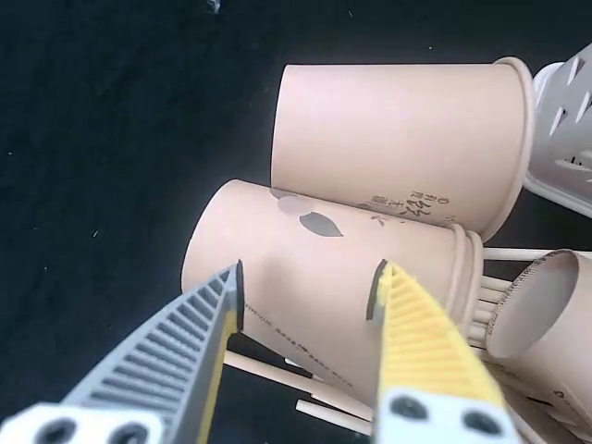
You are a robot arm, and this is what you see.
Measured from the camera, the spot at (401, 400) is 3 inches away.
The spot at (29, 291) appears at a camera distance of 8 inches.
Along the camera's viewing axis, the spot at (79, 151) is 8 inches out.
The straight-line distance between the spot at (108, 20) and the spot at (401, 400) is 9 inches.
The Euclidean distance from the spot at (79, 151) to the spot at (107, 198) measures 1 inch.
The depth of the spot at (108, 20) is 8 inches.
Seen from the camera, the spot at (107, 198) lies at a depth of 8 inches.
